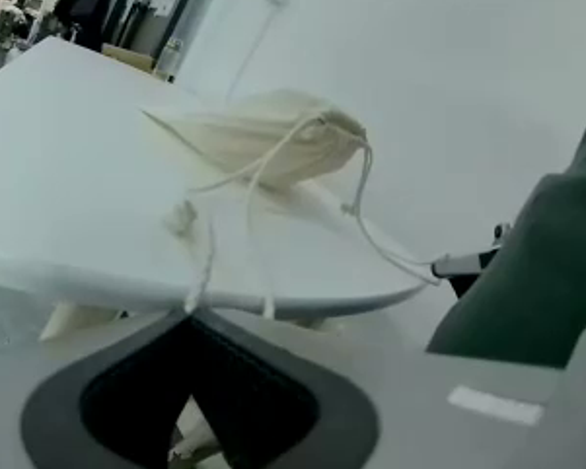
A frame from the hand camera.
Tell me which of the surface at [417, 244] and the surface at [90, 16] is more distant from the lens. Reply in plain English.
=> The more distant is the surface at [90, 16].
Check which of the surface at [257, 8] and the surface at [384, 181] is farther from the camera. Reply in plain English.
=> The surface at [257, 8] lies farther out.
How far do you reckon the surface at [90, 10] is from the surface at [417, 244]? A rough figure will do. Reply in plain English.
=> approx 3.76 m
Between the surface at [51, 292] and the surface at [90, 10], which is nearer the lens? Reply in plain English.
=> The surface at [51, 292].
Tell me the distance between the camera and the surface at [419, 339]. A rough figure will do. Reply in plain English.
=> 0.68 m.
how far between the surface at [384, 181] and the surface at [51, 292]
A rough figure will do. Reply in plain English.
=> Roughly 0.73 m in a straight line.
